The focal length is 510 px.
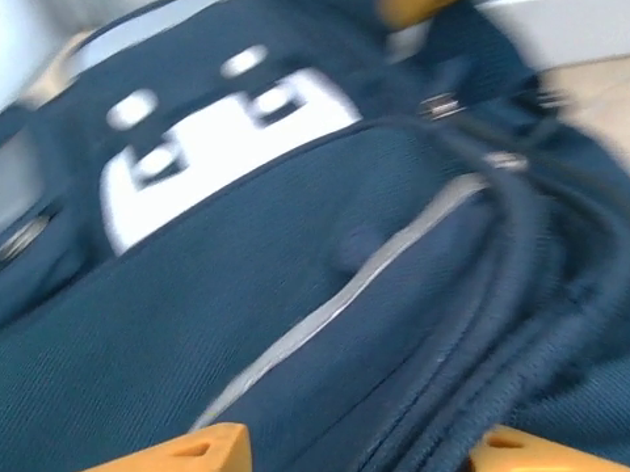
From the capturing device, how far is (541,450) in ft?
0.239

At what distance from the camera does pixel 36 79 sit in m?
0.546

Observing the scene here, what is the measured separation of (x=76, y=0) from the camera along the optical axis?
0.621m

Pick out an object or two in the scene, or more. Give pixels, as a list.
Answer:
- bag (356,285)

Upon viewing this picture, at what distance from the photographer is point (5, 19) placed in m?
0.590

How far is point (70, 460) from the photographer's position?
149mm

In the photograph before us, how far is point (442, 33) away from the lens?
24.0 centimetres

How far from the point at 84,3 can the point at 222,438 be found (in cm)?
67.3

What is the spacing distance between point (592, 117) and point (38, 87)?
0.505m

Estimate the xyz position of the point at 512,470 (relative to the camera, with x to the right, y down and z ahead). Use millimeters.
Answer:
(27, 32, 68)

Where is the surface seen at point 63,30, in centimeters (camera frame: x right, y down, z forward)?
(-31.2, -25.5, 65.4)

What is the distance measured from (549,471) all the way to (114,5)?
0.689 meters

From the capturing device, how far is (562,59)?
383 millimetres

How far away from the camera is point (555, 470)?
68 mm
